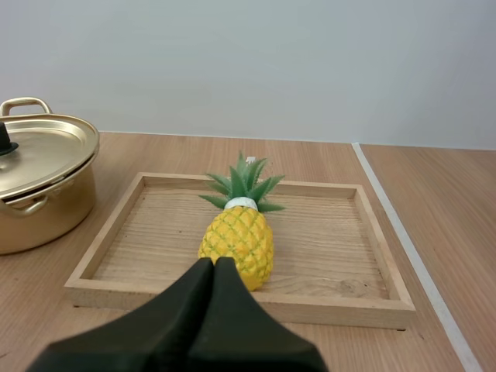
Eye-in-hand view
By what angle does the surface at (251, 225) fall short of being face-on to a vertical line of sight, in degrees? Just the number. 16
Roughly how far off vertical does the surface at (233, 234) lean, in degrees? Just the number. 80
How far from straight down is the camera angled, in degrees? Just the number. 55
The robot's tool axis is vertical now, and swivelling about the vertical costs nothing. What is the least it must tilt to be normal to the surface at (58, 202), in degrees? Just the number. 75
